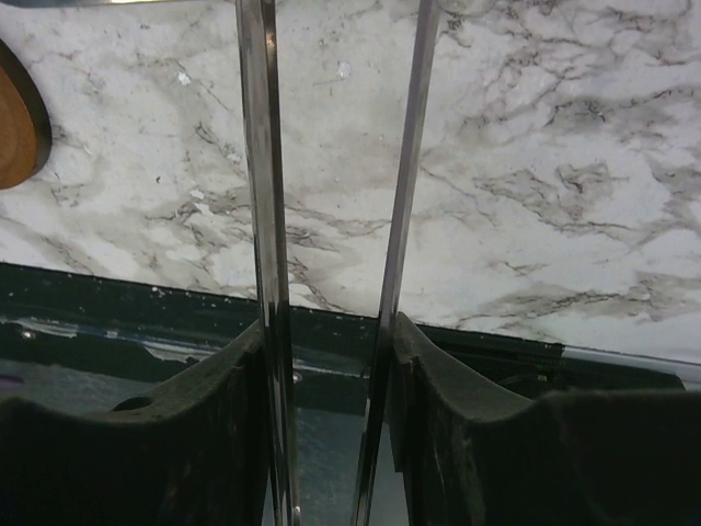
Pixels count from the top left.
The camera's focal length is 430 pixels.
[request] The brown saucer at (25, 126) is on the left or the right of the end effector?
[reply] left
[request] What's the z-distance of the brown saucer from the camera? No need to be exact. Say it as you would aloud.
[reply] twenty-three centimetres
